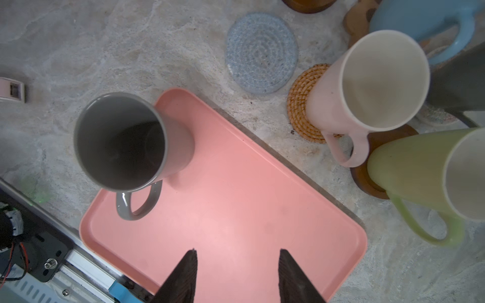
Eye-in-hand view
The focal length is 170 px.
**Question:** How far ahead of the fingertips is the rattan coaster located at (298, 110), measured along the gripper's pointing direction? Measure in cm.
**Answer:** 19.8 cm ahead.

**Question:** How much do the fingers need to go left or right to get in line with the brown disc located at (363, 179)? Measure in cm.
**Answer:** It's 19.9 cm right.

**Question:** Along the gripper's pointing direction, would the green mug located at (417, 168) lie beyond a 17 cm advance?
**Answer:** No

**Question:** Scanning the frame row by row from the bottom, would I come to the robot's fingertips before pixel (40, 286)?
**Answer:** No.

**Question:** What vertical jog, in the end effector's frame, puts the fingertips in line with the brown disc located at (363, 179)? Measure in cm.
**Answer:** Shift 5.0 cm down.

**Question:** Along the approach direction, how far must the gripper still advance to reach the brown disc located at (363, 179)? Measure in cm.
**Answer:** About 15.6 cm, forward only.

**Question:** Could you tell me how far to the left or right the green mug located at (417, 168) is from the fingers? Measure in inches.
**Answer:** 7.7 in right or so.

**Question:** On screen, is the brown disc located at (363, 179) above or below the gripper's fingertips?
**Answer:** In the photo, the brown disc located at (363, 179) is above the gripper's fingertips.

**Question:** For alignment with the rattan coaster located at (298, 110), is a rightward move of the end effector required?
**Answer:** Yes

